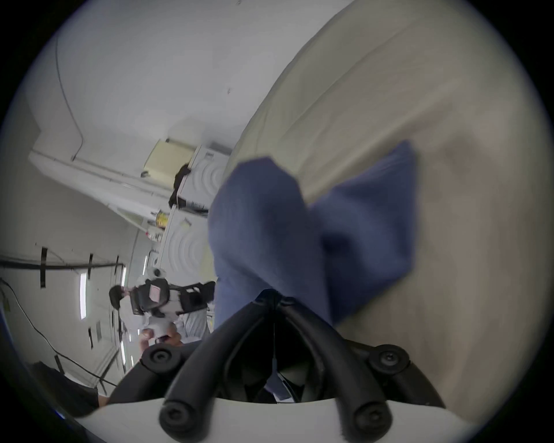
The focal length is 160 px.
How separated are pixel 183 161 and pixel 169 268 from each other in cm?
106.5

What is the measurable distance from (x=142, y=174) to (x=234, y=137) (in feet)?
3.510

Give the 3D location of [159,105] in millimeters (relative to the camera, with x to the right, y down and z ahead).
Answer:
(-1063, -1050, 967)

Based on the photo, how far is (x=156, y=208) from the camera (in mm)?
1791

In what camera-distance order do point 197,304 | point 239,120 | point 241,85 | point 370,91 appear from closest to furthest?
1. point 370,91
2. point 197,304
3. point 241,85
4. point 239,120

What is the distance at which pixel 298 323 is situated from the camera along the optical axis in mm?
69

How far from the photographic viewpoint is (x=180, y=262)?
1.072 meters

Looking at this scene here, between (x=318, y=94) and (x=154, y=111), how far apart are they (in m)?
1.709

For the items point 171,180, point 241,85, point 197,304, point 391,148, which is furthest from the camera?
point 171,180

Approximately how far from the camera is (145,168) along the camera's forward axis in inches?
48.15

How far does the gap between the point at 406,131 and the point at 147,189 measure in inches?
99.25

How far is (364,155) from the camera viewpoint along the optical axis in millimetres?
105

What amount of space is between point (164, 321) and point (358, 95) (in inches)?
16.38

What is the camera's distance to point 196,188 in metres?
1.252

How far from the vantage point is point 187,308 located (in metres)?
0.223

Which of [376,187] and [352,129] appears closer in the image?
[376,187]

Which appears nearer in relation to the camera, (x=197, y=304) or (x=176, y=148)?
(x=197, y=304)

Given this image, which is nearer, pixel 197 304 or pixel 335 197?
pixel 335 197

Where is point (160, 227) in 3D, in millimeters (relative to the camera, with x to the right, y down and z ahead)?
(-927, 46, 1095)

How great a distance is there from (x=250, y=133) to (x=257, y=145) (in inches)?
11.69

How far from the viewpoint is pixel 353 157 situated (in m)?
0.114

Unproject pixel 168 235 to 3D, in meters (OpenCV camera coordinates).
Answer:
(-0.824, 0.105, 1.067)

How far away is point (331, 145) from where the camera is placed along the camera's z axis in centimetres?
14.2
